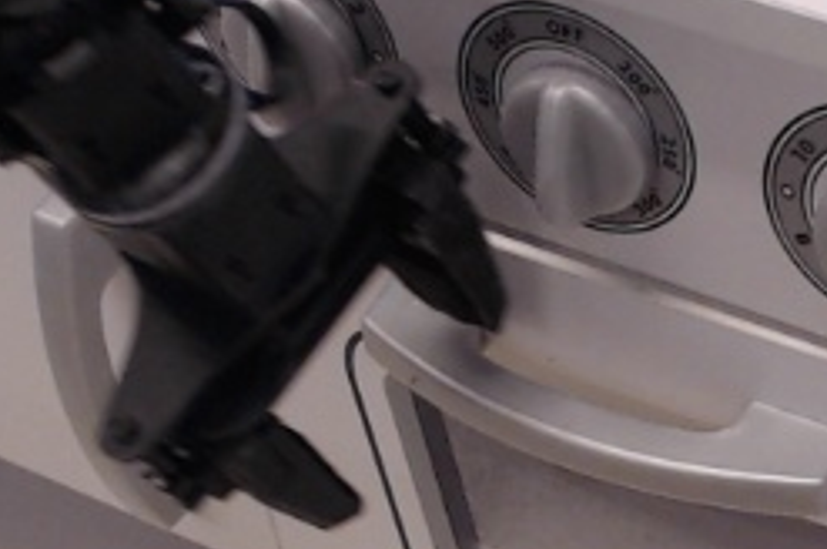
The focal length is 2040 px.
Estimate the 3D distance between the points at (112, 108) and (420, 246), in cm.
10.0
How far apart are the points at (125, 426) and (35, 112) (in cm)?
8.1
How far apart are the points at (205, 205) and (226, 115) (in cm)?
1.8
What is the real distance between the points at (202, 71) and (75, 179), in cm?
3.2
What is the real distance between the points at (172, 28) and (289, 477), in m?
0.106
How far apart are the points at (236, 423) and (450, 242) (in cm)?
6.3
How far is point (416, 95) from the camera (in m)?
0.434
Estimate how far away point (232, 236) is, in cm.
40.0
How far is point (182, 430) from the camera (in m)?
0.425
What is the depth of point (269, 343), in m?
0.438
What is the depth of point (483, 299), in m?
0.470
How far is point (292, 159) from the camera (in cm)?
43.5
